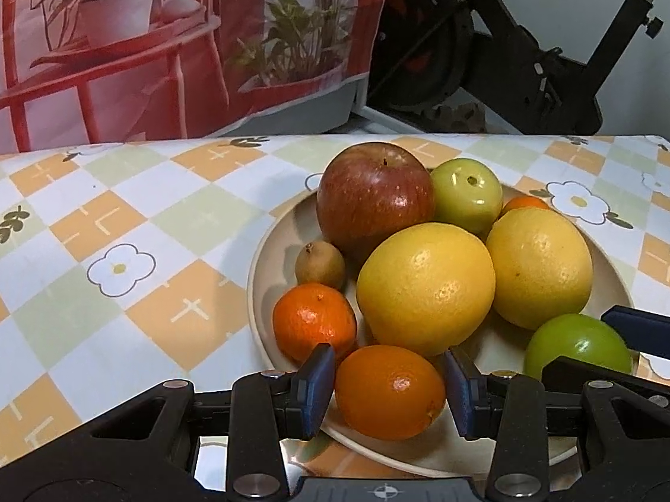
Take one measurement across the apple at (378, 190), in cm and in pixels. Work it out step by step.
True span ≈ 6.2 cm
Opposite edges: (320, 226), (421, 164)
Span in the image = √((421 − 320)² + (226 − 164)²) = 119 px
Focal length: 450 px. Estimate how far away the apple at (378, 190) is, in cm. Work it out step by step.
Depth = focal length × true span / span in the image = 450 × 6.2 / 119 = 23.4 cm
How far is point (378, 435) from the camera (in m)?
0.142
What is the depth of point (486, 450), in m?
0.160
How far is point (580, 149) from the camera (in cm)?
40.9
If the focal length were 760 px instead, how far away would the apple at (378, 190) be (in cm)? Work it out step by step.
Depth = focal length × true span / span in the image = 760 × 6.2 / 119 = 39.6 cm
